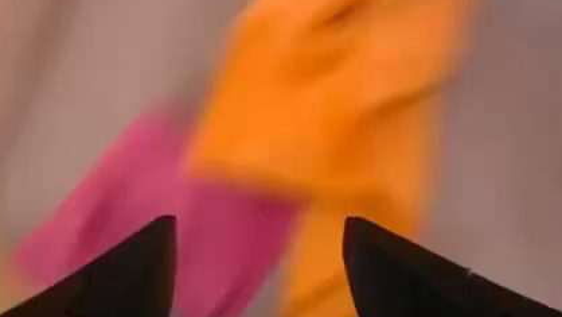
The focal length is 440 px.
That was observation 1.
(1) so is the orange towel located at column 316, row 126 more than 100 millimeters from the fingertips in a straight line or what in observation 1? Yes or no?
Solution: Yes.
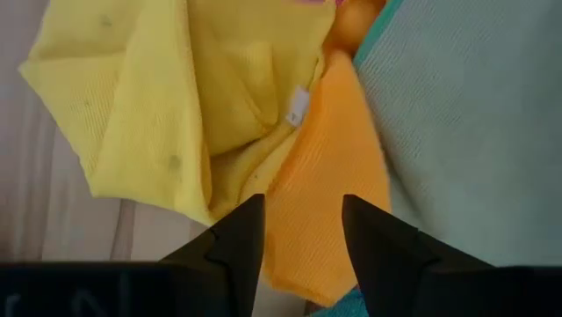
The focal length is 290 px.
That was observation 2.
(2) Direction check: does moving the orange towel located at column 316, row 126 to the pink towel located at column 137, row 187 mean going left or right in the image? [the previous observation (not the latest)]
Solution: Left.
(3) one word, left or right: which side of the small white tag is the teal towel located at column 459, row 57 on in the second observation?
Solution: Right.
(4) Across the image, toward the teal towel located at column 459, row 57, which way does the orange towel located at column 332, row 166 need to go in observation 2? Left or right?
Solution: Right.
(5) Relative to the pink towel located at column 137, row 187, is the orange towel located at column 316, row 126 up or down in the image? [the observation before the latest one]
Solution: Up.
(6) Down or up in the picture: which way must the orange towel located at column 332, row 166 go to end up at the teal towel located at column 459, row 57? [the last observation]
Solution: Up.
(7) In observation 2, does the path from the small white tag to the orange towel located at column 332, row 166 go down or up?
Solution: Down.
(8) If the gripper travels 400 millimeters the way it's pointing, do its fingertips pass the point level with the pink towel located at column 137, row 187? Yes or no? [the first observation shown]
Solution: Yes.
